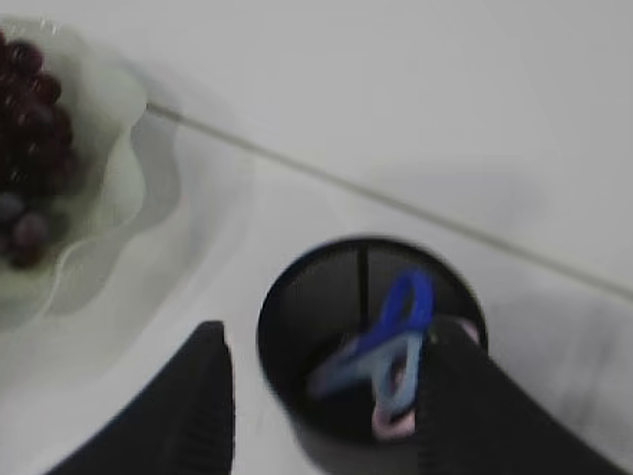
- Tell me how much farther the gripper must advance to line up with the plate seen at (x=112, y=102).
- 29.2 cm
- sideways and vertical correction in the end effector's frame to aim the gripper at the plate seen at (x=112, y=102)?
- 11.4 cm left, 4.9 cm down
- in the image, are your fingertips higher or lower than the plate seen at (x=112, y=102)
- lower
